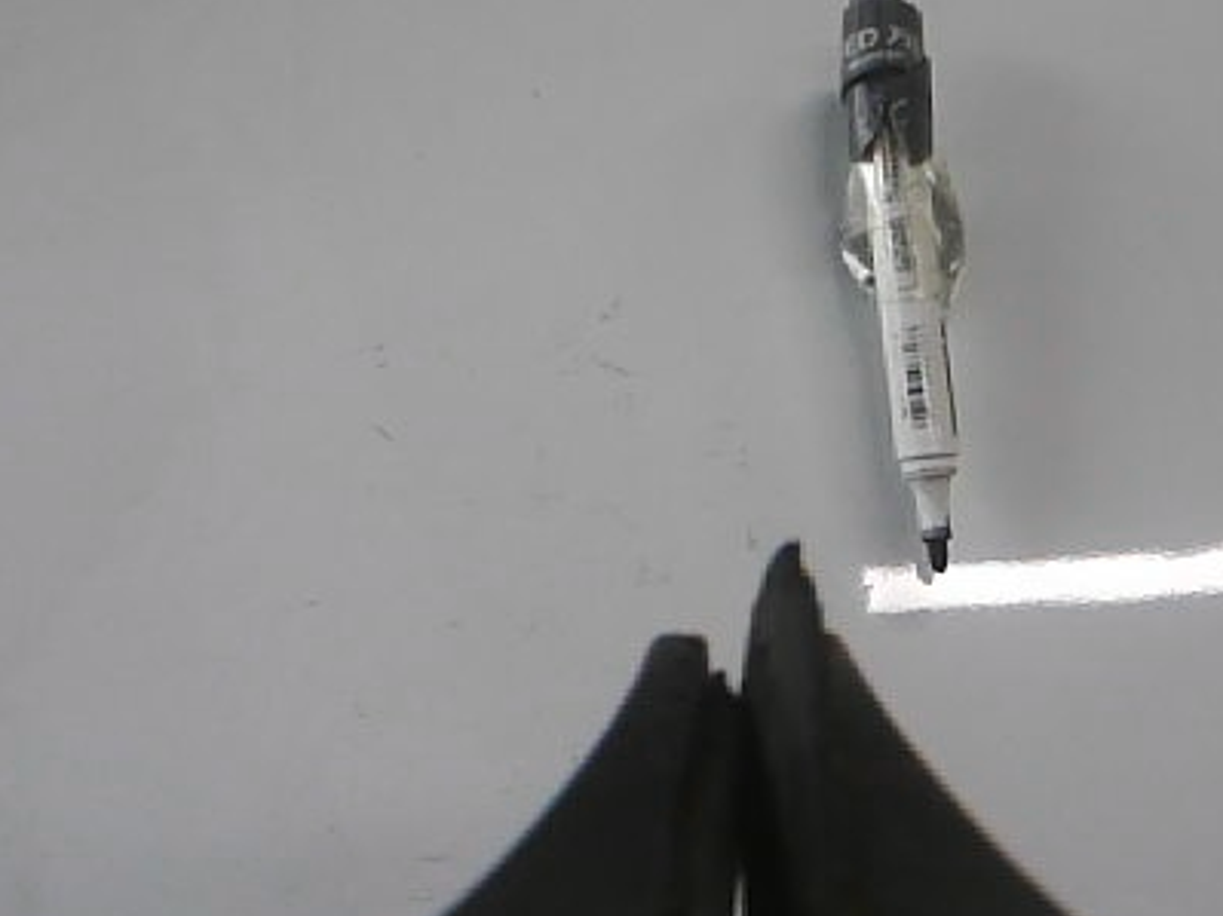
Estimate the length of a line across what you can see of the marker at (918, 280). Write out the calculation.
Physical size: about 2.2 cm
Endpoints: (859, 280), (954, 280)
Size in the image = 954 - 859 = 95 px
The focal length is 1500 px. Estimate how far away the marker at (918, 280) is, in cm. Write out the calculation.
Depth = focal length * physical size / size in the image = 1500 * 2.2 / 95 = 34.7 cm
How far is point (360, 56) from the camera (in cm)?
38.4
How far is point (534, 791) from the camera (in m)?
0.35
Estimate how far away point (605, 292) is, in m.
0.37
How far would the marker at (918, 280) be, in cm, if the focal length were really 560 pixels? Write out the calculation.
Depth = focal length * physical size / size in the image = 560 * 2.2 / 95 = 13.0 cm
